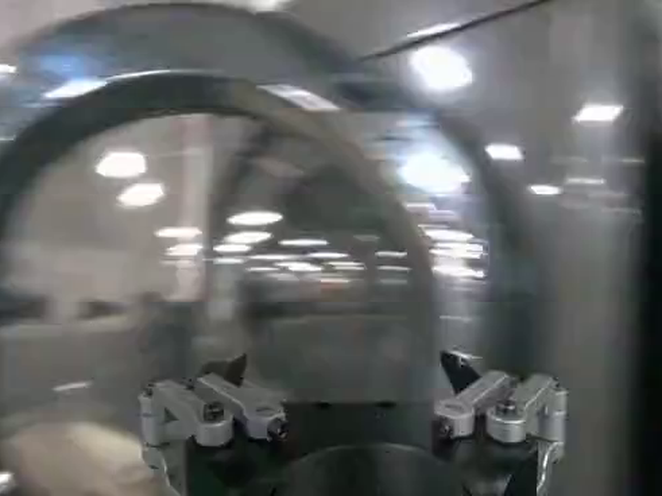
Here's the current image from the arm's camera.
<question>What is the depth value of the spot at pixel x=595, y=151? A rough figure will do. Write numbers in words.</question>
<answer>three hundred ninety-eight millimetres</answer>
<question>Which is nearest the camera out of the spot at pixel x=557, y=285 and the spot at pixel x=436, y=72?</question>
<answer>the spot at pixel x=557, y=285</answer>
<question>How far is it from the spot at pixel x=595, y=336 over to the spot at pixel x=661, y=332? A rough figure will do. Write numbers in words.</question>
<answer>forty-eight millimetres</answer>
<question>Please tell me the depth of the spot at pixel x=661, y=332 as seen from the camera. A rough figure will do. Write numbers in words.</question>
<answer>three hundred sixty-three millimetres</answer>
